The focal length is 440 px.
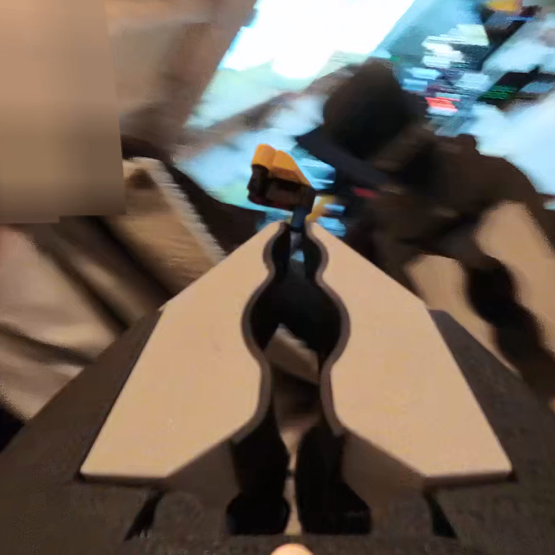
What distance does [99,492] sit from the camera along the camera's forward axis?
0.209 ft

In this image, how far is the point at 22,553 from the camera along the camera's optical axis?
0.187 feet

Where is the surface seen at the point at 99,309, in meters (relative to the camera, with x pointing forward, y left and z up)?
(0.350, 0.138, -0.025)

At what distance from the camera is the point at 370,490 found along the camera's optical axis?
0.231 ft

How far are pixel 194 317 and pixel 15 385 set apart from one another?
249 mm

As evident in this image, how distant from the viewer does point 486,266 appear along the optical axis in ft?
0.775

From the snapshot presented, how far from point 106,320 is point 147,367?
287 millimetres

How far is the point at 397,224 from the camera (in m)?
0.261

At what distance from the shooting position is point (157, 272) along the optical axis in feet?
1.223

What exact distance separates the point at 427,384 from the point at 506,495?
21mm

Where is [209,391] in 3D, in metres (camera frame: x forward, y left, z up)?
(0.078, 0.012, -0.020)

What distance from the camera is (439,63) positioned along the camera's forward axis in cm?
443.4

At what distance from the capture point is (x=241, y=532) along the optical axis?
0.923 feet

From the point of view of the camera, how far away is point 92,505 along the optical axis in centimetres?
6.2

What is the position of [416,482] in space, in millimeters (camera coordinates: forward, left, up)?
(62, -20, -30)
